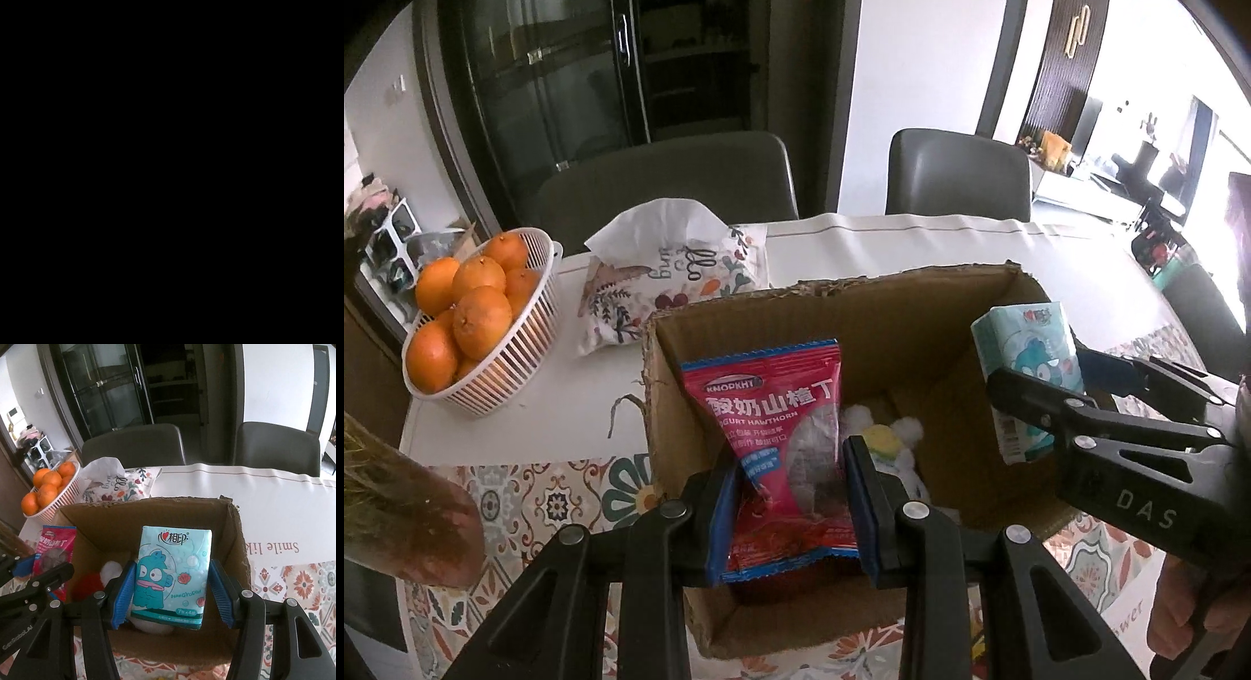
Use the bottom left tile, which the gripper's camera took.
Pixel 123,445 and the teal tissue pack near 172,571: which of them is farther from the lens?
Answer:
Pixel 123,445, I'd say.
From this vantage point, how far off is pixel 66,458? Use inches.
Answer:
I'd estimate 51.3 in.
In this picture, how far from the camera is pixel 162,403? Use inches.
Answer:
95.9 in from the camera.
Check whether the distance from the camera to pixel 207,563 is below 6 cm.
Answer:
No.
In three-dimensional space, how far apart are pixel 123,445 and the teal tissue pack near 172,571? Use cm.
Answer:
Roughly 46.5 cm in a straight line.
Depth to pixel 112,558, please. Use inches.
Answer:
Roughly 11.3 in from the viewpoint.
